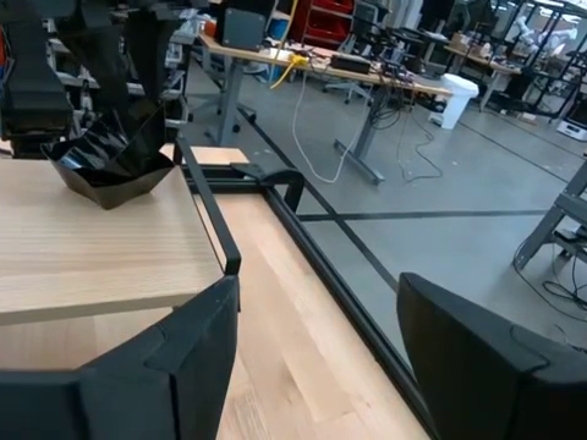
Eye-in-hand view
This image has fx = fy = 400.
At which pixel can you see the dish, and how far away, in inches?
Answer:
[118, 165], 13 inches
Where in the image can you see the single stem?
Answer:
single stem not found
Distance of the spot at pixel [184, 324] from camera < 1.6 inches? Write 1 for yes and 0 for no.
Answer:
0
